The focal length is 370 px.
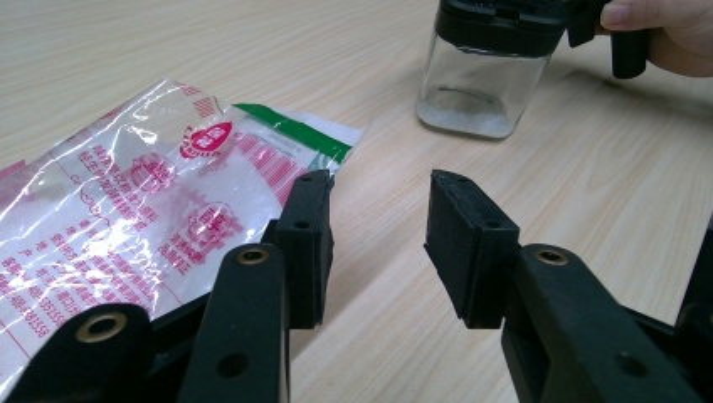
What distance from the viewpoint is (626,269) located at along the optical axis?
0.201 metres

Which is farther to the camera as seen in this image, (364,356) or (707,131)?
(707,131)

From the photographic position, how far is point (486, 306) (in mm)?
84

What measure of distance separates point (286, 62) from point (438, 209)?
0.264 meters

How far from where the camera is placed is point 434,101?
0.253 meters

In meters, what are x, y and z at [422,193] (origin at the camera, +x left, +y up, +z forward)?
(-0.041, 0.005, 0.227)

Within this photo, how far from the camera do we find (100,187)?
0.156m

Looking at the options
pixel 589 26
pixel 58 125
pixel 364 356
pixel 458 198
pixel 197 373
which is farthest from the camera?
pixel 589 26

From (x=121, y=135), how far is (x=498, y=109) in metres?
0.220

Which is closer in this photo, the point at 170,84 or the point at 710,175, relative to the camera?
the point at 170,84

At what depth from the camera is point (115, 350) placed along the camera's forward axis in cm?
5.2

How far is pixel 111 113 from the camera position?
170 mm

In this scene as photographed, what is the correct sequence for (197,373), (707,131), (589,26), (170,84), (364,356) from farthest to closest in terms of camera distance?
(707,131) > (589,26) > (170,84) > (364,356) > (197,373)

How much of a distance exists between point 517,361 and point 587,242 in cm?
17.5

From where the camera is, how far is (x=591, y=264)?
20.2cm

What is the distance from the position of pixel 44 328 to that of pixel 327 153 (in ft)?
0.414

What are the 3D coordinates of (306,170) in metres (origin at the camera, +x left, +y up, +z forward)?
(0.023, 0.015, 0.171)

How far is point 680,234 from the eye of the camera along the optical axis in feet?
0.730

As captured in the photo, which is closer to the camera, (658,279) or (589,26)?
(658,279)

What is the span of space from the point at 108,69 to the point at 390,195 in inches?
9.97

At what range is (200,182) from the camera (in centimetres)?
17.1

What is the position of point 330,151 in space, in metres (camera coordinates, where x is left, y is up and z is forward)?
(0.012, 0.024, 0.173)

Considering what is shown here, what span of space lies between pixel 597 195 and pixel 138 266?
26.6 cm
